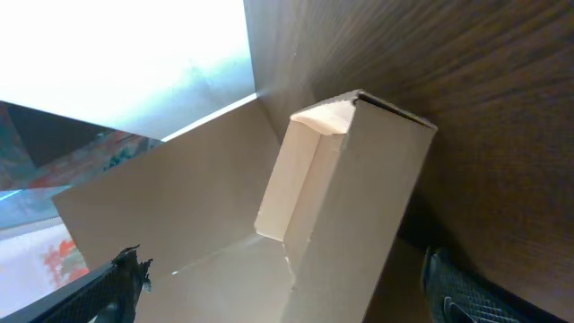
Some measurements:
<question>Checking alignment with the cardboard near (357, 142): does the arm go left or right?
A) left B) right</question>
<answer>B) right</answer>
<question>What is the depth value of the cardboard near (357, 142)?
A) 12.4 cm B) 18.7 cm</question>
<answer>A) 12.4 cm</answer>
